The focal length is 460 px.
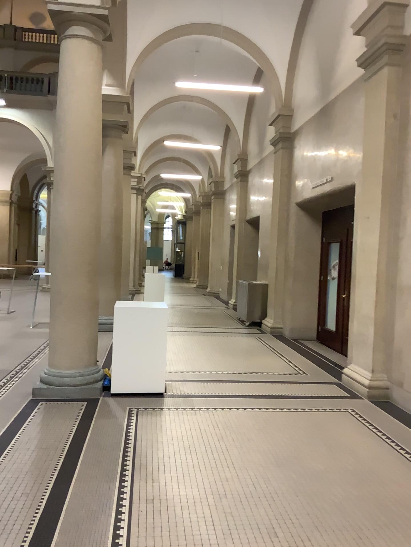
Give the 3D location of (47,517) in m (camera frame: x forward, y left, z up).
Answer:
(2.70, 0.93, -1.48)

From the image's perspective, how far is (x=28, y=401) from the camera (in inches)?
181

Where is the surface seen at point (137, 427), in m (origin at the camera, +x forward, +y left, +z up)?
(4.10, 0.61, -1.44)

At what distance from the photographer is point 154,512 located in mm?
2801

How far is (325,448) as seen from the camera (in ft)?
12.6

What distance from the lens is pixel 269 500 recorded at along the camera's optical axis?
300cm

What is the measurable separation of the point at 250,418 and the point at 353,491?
1.43 m

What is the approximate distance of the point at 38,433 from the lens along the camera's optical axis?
3875 mm

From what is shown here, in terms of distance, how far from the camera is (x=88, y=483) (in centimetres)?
311

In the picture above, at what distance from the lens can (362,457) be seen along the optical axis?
373 cm

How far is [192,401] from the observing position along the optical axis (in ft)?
15.9

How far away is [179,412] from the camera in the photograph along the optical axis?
4.53m

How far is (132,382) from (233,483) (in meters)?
1.91

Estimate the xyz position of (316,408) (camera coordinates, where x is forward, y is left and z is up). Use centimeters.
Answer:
(488, -120, -151)
